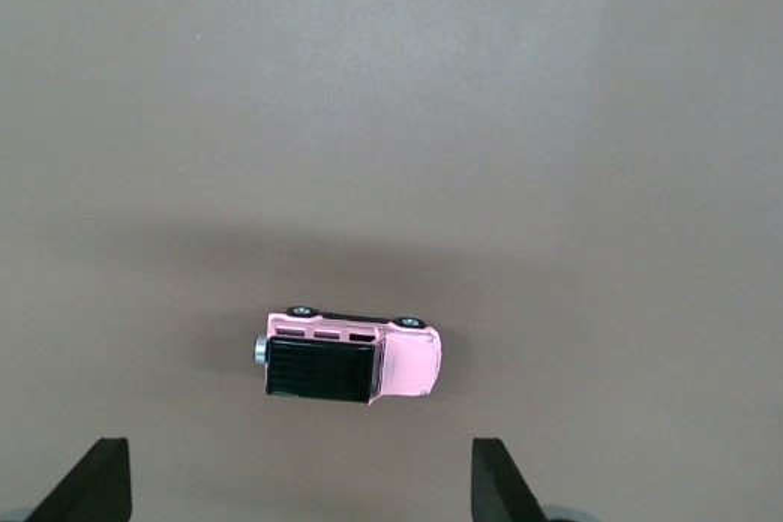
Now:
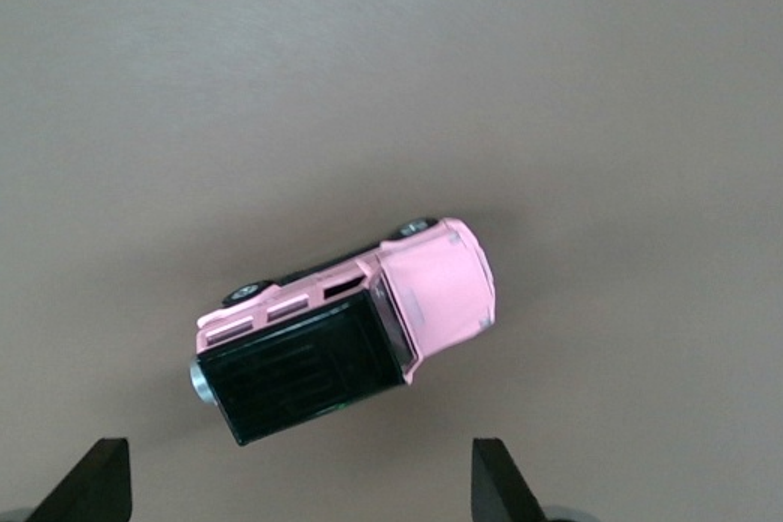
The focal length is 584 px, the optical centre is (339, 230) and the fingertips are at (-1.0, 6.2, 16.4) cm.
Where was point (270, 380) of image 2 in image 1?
[301, 368]
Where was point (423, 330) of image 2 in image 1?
[389, 380]
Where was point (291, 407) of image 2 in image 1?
[304, 387]
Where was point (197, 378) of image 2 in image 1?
[260, 346]
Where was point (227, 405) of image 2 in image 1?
[271, 369]
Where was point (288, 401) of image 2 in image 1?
[305, 383]
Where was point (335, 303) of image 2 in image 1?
[354, 345]
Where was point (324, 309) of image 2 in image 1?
[347, 345]
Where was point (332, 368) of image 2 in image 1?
[336, 377]
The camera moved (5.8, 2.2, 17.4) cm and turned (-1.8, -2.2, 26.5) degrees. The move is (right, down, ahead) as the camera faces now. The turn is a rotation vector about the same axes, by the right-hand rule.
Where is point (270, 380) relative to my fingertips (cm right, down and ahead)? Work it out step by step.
In image 1: (301, 368)
Lens distortion: small
Corrected for the turn = (301, 368) rotated by (1.8, 2.2, -26.5) degrees = (384, 347)
Shift in x = 384 − 270 = 114 px
Pixels from centre = 384 − 339 = 45 px
Depth = (focal length × move right − pixels from centre × move ahead) / shift = (584 × 5.8 − 45 × 17.4) / 114 = (3387.2 − 783) / 114 = 2604.2 / 114 = 22.8 cm
Right of the camera = (x − centre x) × depth / focal length = (270 − 339) × 22.8 / 584 = -2.7 cm
Down from the camera = (y − centre y) × depth / focal length = (380 − 230) × 22.8 / 584 = 5.9 cm
Offset = (right, down, depth) − fingertips = (-2.7, 5.9, 22.8) − (-1.0, 6.2, 16.4) = (-1.7, -0.3, 6.4) cm
Between the fingers? no
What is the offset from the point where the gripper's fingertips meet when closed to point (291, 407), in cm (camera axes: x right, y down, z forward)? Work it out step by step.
In image 1: (304, 387)
Lens distortion: small
Corrected for the turn = (304, 387) rotated by (1.8, 2.2, -26.5) degrees = (395, 362)
Shift in x = 395 − 291 = 104 px
Pixels from centre = 395 − 339 = 56 px
Depth = (focal length × move right − pixels from centre × move ahead) / shift = (584 × 5.8 − 56 × 17.4) / 104 = (3387.2 − 974.4) / 104 = 2412.8 / 104 = 23.2 cm
Right of the camera = (x − centre x) × depth / focal length = (291 − 339) × 23.2 / 584 = -1.9 cm
Down from the camera = (y − centre y) × depth / focal length = (407 − 230) × 23.2 / 584 = 7.0 cm
Offset = (right, down, depth) − fingertips = (-1.9, 7.0, 23.2) − (-1.0, 6.2, 16.4) = (-0.9, 0.8, 6.8) cm
Between the fingers? no
